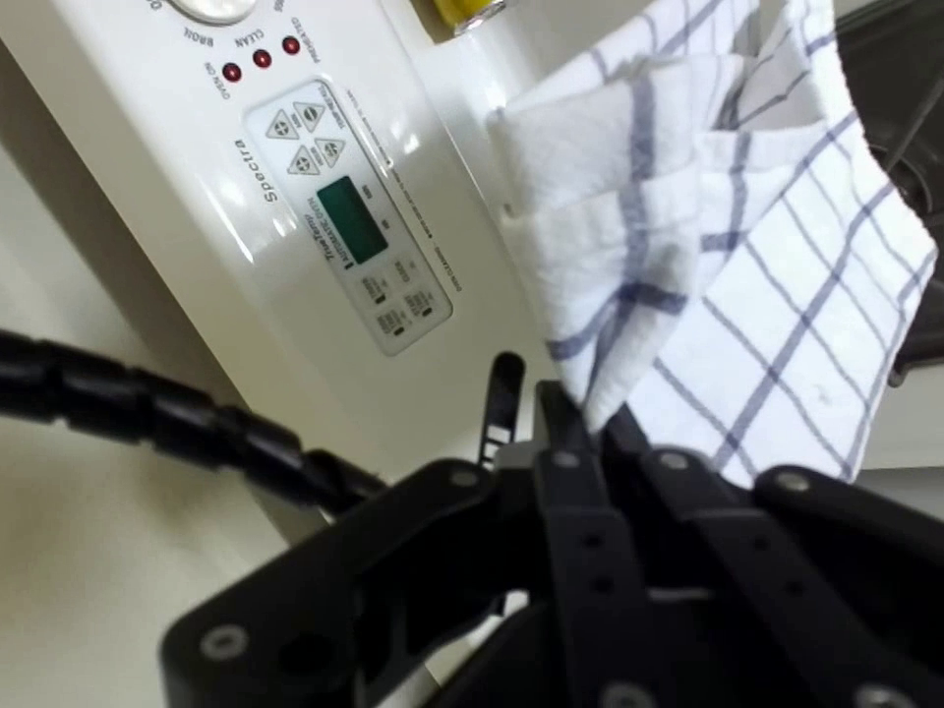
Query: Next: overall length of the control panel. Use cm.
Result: About 14.6 centimeters, I think.
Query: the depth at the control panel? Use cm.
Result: About 39.3 centimeters.
